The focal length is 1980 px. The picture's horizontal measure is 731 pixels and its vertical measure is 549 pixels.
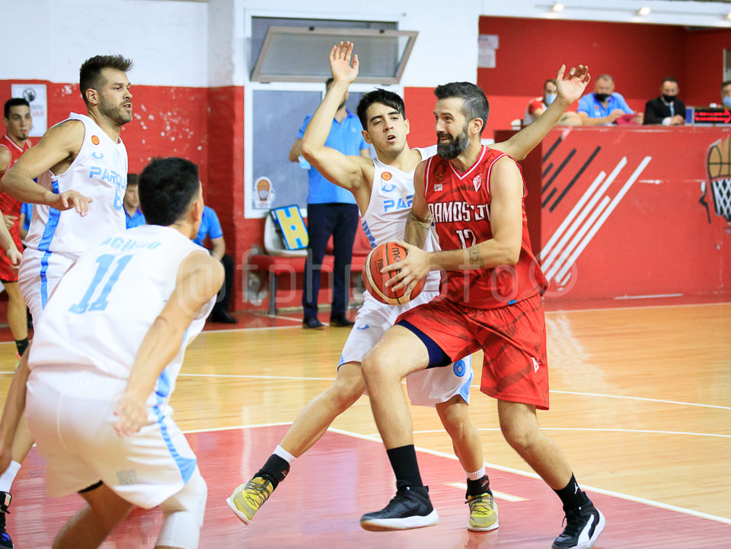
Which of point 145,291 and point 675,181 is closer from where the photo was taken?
point 145,291

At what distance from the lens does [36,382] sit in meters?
5.43

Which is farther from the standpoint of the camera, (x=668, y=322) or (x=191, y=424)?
(x=668, y=322)

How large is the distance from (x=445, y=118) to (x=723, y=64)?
2658cm

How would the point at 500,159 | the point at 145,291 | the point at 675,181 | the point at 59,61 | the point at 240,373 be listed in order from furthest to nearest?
1. the point at 675,181
2. the point at 59,61
3. the point at 240,373
4. the point at 500,159
5. the point at 145,291

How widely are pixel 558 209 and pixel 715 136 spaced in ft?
8.34

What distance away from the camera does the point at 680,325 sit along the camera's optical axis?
19.1 m

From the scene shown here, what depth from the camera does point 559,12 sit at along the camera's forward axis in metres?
23.1

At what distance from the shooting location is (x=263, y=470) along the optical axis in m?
7.86

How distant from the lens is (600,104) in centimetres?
2537

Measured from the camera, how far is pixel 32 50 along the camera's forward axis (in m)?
18.4

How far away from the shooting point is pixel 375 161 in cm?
874

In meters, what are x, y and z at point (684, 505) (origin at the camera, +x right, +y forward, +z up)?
(1.34, 8.36, -0.97)

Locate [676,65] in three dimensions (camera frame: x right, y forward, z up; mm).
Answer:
(5513, 35181, 3705)

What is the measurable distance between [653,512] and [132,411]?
362 cm

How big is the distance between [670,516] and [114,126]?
292 cm

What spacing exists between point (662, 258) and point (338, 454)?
45.4 ft

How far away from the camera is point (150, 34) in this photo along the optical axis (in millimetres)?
19734

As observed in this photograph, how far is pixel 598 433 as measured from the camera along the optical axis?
10923 mm

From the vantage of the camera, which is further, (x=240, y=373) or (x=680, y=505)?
(x=240, y=373)

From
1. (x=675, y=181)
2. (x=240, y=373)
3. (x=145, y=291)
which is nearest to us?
(x=145, y=291)

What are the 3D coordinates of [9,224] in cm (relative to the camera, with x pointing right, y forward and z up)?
(-259, 1444, 36)

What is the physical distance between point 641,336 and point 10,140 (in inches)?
229
